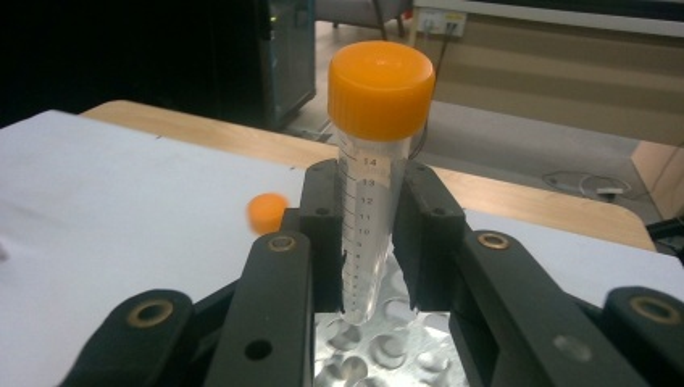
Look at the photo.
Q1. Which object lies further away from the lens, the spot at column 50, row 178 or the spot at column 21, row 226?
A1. spot at column 50, row 178

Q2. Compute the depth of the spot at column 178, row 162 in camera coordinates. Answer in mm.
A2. 425

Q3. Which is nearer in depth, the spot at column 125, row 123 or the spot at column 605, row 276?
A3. spot at column 605, row 276

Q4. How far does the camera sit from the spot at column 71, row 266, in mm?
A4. 294

